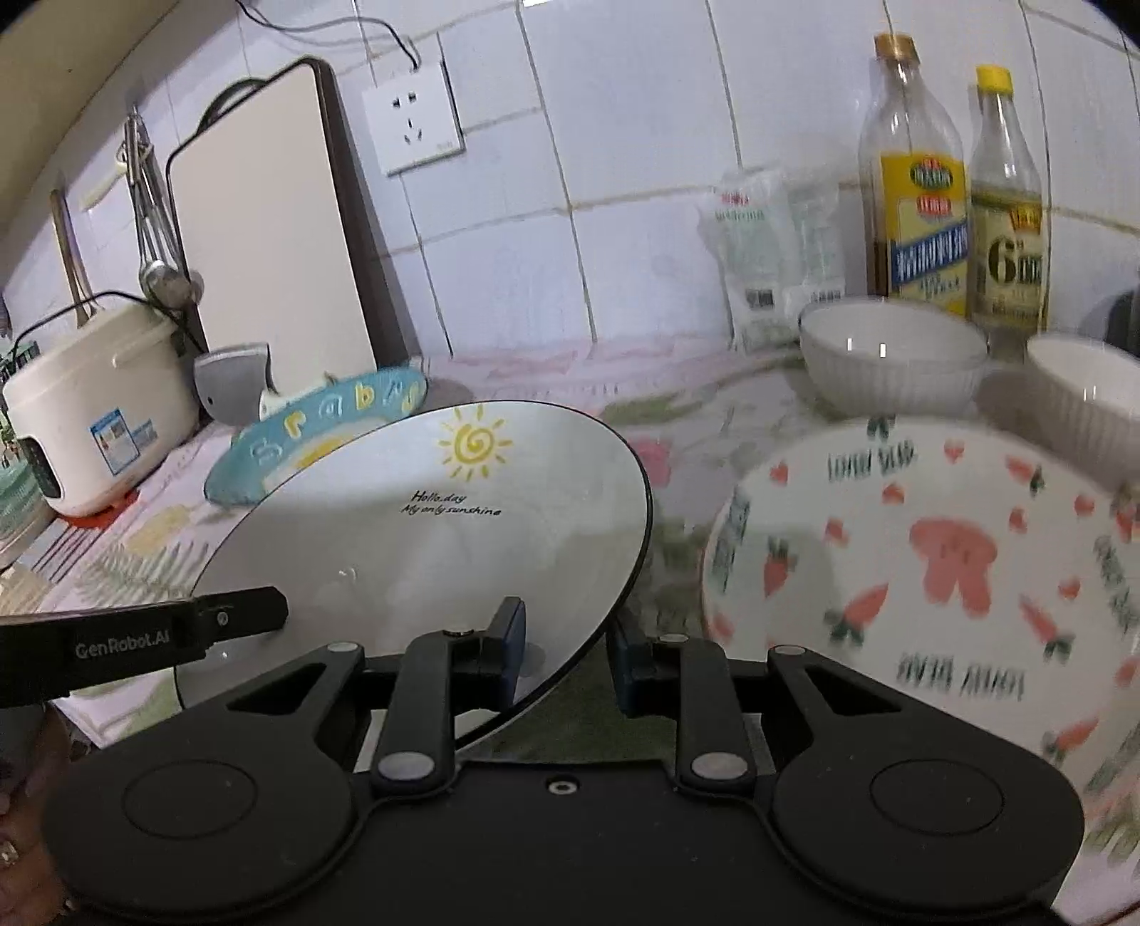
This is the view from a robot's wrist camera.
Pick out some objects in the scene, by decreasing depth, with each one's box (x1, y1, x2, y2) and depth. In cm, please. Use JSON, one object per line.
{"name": "blue oval plate", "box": [204, 368, 427, 506], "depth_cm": 44.2}
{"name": "cutting board", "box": [167, 58, 407, 395], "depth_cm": 43.3}
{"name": "white wall socket", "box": [364, 63, 464, 175], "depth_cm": 37.8}
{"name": "white plastic bag", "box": [700, 168, 845, 352], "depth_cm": 35.0}
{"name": "white ribbed bowl", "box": [800, 298, 988, 416], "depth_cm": 26.7}
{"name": "glass sauce bottle", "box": [859, 33, 968, 317], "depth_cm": 26.7}

